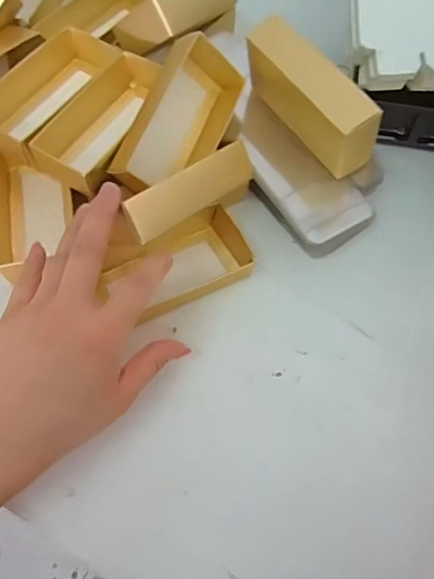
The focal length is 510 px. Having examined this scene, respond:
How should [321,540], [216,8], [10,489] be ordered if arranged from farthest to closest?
[216,8], [321,540], [10,489]

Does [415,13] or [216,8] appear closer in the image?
[415,13]

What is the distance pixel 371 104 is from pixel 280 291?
144mm

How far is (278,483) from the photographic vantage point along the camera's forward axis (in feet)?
1.064

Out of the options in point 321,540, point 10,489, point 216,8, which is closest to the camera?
point 10,489

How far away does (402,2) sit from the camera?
1.223ft

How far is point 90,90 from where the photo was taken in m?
0.399

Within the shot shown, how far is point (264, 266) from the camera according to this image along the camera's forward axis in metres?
0.395

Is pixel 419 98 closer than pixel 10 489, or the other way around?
pixel 10 489

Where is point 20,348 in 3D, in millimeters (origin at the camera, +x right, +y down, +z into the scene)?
(-110, 33, 287)

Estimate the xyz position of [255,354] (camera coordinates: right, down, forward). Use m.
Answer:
(0.027, 0.047, 0.361)

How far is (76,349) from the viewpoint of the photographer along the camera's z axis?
0.914 ft

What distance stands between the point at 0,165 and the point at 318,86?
24.8 cm

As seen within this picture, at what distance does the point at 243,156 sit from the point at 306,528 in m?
0.257

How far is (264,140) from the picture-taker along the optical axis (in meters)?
0.416

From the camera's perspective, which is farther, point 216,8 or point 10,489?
point 216,8

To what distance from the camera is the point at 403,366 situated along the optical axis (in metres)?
0.360

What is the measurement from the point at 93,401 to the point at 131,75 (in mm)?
271

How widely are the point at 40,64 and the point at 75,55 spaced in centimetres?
3.6

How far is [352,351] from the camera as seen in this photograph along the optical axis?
36.2 centimetres

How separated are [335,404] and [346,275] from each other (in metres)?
0.100

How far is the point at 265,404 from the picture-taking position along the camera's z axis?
0.344m

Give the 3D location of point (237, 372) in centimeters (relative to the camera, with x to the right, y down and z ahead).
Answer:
(1.4, 5.8, 35.5)
